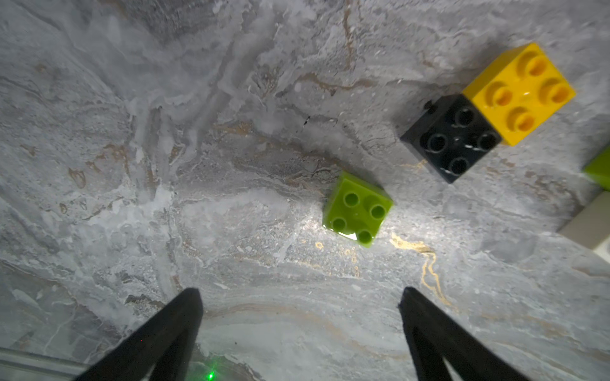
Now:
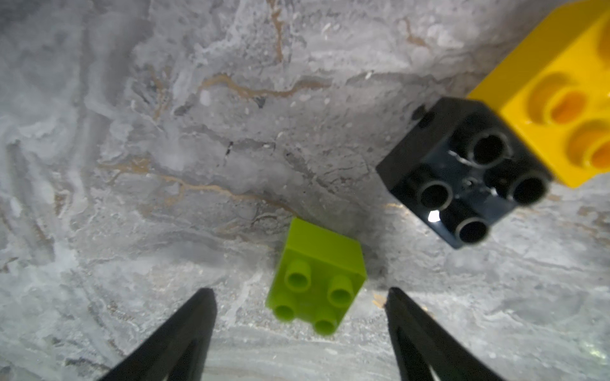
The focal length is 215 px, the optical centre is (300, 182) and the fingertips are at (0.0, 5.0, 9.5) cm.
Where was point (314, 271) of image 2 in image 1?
[362, 194]
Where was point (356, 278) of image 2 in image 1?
[387, 203]
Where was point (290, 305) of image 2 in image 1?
[344, 218]
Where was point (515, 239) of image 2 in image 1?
[488, 193]
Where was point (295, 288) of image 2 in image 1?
[349, 205]
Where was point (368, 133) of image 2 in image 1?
[396, 115]
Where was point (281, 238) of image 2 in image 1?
[330, 187]
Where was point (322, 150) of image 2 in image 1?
[367, 125]
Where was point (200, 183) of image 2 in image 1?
[281, 144]
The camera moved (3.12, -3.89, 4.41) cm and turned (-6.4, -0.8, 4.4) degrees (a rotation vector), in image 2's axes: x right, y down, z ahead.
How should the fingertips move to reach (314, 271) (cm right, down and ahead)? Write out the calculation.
In image 1: (362, 194)
Lens distortion: small
With the camera's turn undone = (362, 194) rotated by (6.4, 0.8, -4.4) degrees = (365, 165)
Shift in y = 165 - 271 = -106 px
Pixels from centre = 165 - 182 = -17 px
Depth = (focal length * move down - pixels from centre * move ahead) / shift = (215 * (-3.89) - (-17) * 4.41) / (-106) = (-836.35 - (-74.97)) / (-106) = -761.38 / (-106) = 7.2 cm
Right of the camera: about 0.4 cm
Down from the camera: about 2.8 cm
From the fingertips = (right, down, depth) - fingertips = (0.4, 2.8, 7.2) - (0.0, 5.0, 9.5) = (0.4, -2.2, -2.3) cm
Between the fingers? no
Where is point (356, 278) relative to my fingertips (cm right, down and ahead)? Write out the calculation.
In image 1: (387, 203)
Lens distortion: small
With the camera's turn undone = (387, 203) rotated by (6.4, 0.8, -4.4) degrees = (391, 172)
Shift in y = 172 - 278 = -106 px
Pixels from centre = 172 - 182 = -10 px
Depth = (focal length * move down - pixels from centre * move ahead) / shift = (215 * (-3.89) - (-10) * 4.41) / (-106) = (-836.35 - (-44.1)) / (-106) = -792.25 / (-106) = 7.5 cm
Right of the camera: about 1.9 cm
Down from the camera: about 3.1 cm
From the fingertips = (right, down, depth) - fingertips = (1.9, 3.1, 7.5) - (0.0, 5.0, 9.5) = (1.9, -1.9, -2.0) cm
Between the fingers? no
